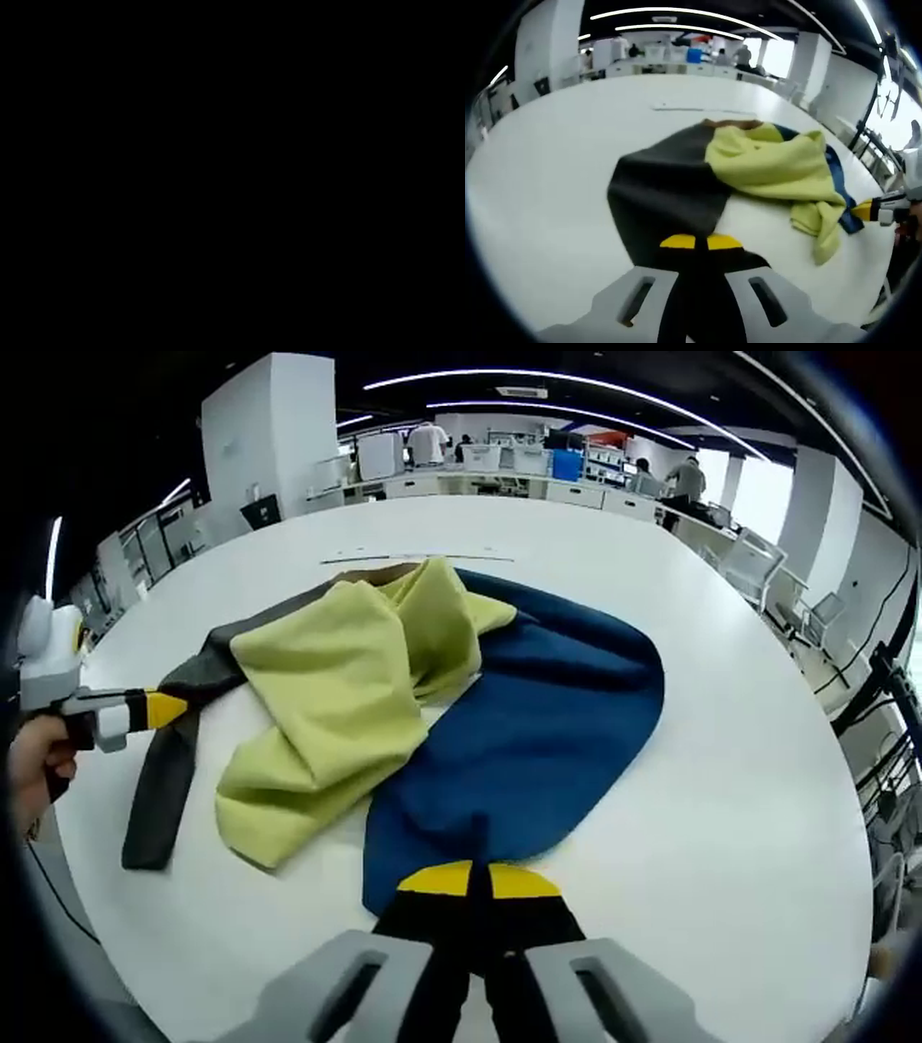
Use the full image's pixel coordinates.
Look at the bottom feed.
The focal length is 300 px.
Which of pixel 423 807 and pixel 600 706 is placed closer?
pixel 423 807

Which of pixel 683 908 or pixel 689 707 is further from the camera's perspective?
pixel 689 707

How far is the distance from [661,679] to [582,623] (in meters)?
0.066

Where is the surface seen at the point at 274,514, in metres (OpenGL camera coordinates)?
(-1.645, 1.689, -1.628)

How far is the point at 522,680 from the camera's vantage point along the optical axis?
190 millimetres

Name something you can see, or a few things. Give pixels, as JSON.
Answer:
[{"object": "grey strip", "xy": [159, 784]}]

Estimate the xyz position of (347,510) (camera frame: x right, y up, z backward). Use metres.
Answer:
(-0.390, 0.643, -0.698)

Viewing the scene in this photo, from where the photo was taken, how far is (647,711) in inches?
6.47

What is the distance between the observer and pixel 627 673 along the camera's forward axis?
17.7 centimetres

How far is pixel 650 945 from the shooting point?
0.306 feet

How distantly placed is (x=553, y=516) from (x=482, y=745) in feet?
2.142

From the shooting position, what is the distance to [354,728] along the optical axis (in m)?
0.134

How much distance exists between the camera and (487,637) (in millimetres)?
204

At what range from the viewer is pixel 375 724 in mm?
139

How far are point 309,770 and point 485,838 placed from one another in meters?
0.081

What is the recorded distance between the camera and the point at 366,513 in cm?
62.1

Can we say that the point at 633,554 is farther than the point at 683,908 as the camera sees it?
Yes

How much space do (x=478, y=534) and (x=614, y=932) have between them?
0.519 meters
